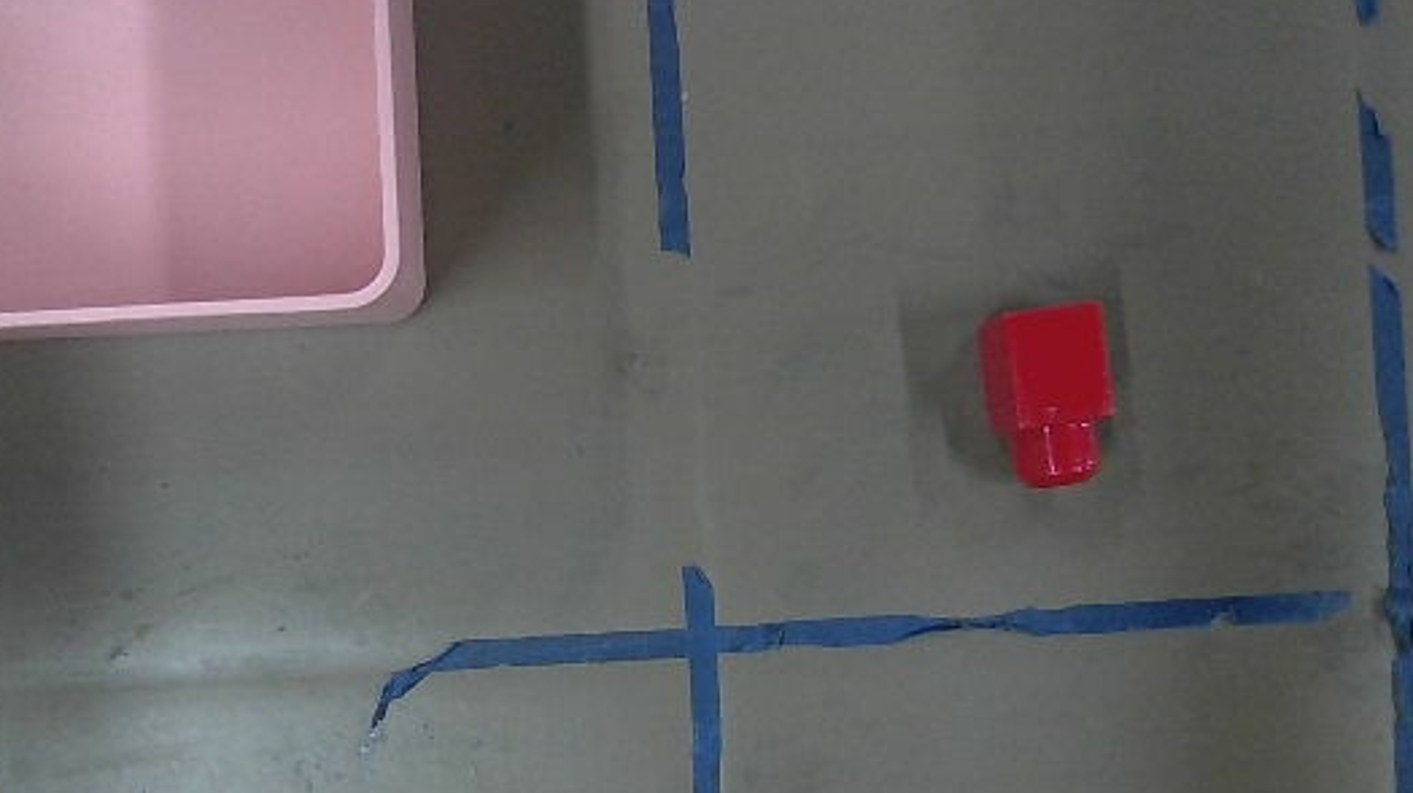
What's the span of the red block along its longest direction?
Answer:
56 millimetres
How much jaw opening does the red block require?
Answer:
40 millimetres
